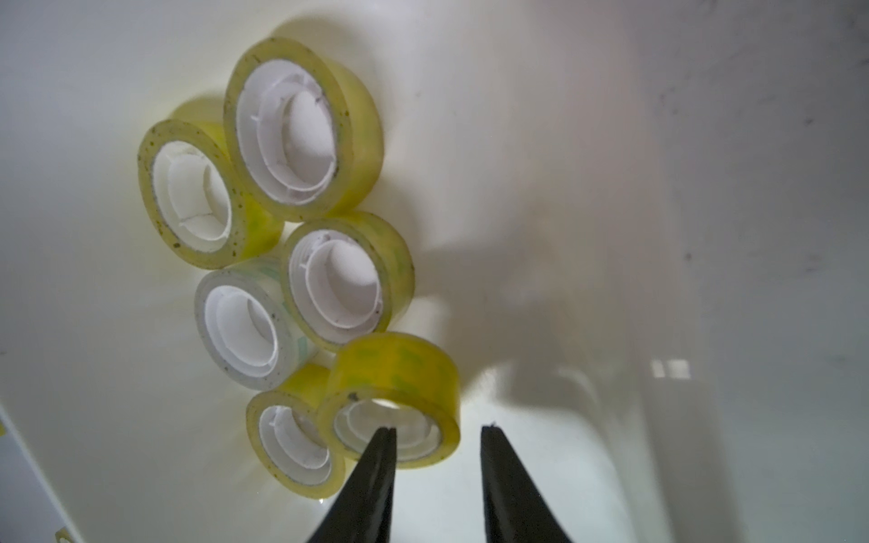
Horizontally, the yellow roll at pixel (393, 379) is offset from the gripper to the left.
